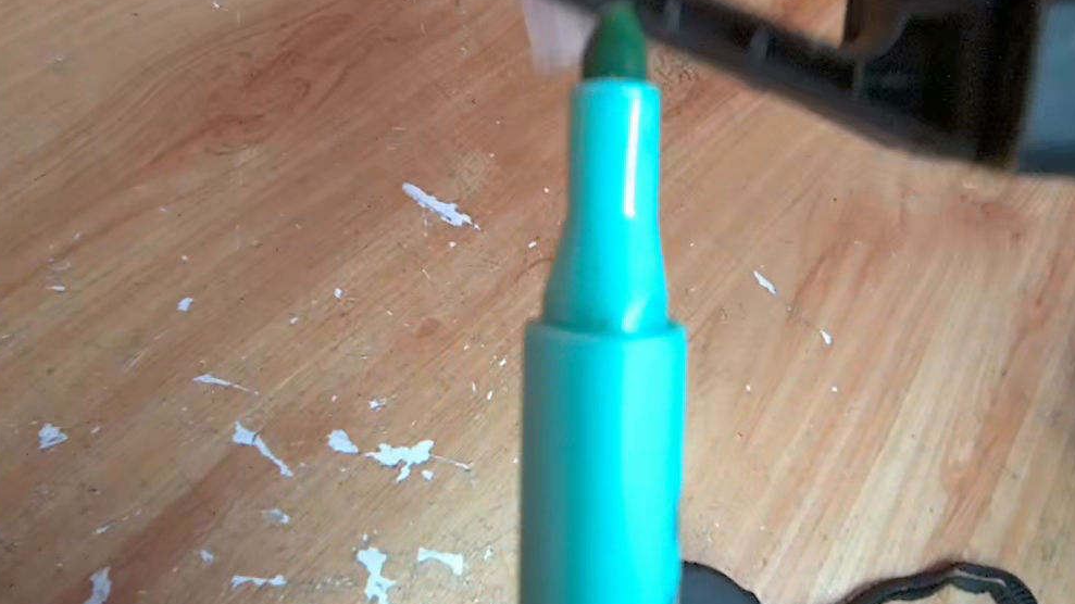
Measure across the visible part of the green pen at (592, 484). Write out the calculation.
Actual size: about 1.5 cm
Edge pixels: (522, 482), (679, 487)
Apparent size = sqrt((679 - 522)^2 + (487 - 482)^2) = 157 px
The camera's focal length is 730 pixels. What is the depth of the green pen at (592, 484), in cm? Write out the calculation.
Depth = focal length * actual size / apparent size = 730 * 1.5 / 157 = 7.0 cm
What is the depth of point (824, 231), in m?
0.33
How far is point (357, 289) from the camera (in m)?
0.26
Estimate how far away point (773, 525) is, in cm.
26.7
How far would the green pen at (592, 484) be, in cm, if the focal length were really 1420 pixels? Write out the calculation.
Depth = focal length * actual size / apparent size = 1420 * 1.5 / 157 = 13.6 cm
